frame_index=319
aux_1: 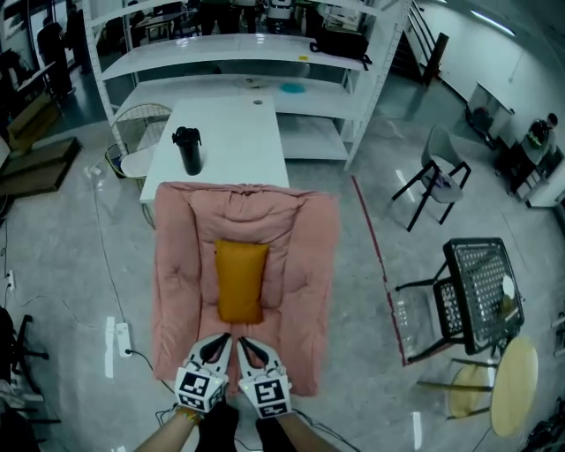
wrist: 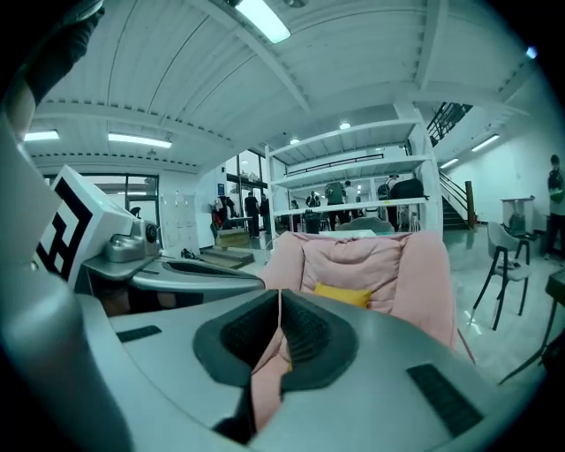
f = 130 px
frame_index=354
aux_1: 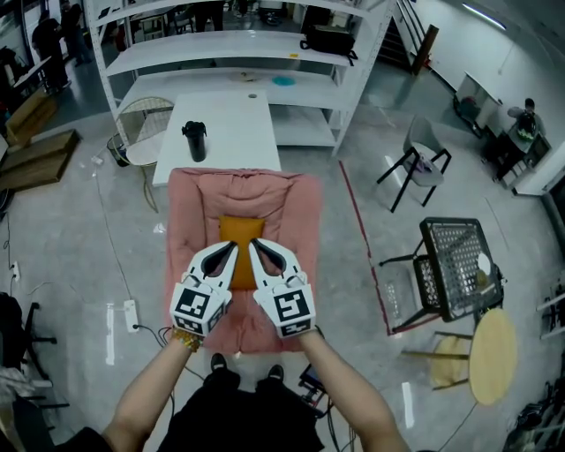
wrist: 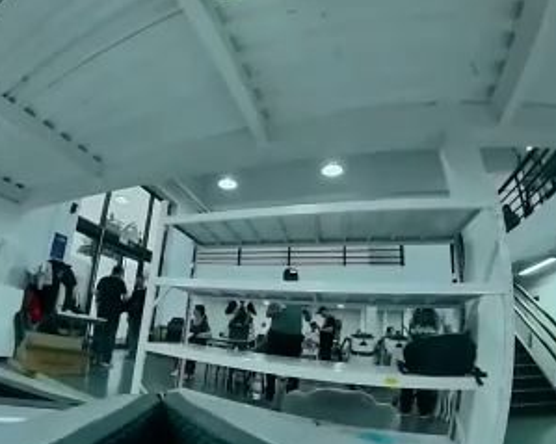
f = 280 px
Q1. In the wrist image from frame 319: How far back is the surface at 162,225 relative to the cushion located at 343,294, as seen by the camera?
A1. Close to 2.46 m.

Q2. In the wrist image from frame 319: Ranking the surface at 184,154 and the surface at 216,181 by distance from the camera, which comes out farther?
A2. It's the surface at 216,181.

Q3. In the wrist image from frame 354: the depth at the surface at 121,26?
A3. The surface at 121,26 sits about 1.44 m away.

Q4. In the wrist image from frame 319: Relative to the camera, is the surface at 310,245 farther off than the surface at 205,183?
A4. no

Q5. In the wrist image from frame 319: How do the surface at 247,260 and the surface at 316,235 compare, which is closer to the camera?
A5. The surface at 316,235, I think.

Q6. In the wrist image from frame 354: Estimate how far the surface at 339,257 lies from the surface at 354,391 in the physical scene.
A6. Estimated: 3.81 m.

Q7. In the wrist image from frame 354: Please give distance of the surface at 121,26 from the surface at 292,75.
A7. They're about 1.20 m apart.

